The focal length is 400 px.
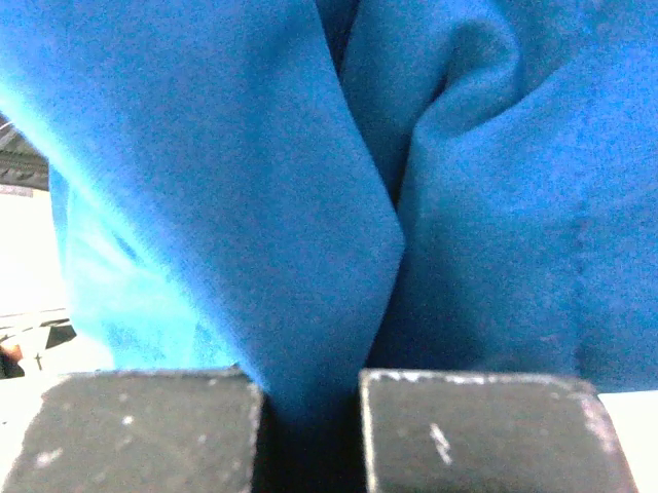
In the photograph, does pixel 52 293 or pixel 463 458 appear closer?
pixel 463 458

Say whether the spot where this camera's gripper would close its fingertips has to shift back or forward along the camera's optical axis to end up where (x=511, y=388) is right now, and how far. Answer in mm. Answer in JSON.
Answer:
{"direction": "back", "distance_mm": 117}

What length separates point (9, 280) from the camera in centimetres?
63.8

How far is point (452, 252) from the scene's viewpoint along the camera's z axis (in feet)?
0.293

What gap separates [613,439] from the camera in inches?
1.20

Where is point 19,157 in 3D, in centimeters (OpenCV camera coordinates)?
(-33.1, -9.6, 42.4)

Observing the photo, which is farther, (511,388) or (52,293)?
(52,293)

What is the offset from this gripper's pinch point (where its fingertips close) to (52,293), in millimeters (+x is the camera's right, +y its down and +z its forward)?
(-477, 62, 540)

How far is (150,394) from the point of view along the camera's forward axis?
0.107 feet

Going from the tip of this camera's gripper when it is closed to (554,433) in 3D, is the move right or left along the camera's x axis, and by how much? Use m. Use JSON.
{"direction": "right", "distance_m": 0.019}

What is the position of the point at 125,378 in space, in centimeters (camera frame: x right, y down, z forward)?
(-1.7, 1.1, 3.4)

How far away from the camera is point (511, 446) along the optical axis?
30mm

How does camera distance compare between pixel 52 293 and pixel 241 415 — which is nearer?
pixel 241 415

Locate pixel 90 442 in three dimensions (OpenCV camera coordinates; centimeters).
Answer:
(-1.8, 1.5, 3.0)

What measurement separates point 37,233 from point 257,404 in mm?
735

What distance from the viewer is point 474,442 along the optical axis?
3.0cm

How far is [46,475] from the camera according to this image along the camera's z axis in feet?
0.095

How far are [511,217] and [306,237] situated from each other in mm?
45

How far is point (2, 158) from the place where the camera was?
0.423 m

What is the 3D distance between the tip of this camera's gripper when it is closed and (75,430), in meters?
0.120

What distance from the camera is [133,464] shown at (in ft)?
0.096
